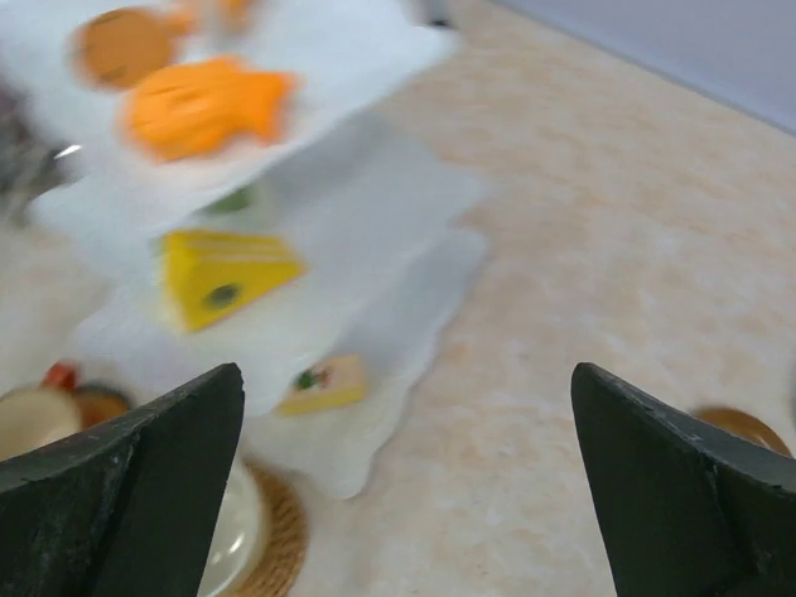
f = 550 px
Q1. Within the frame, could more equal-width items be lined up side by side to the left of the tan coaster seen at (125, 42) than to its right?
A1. no

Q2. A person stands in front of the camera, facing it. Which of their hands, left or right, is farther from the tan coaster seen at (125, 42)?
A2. left

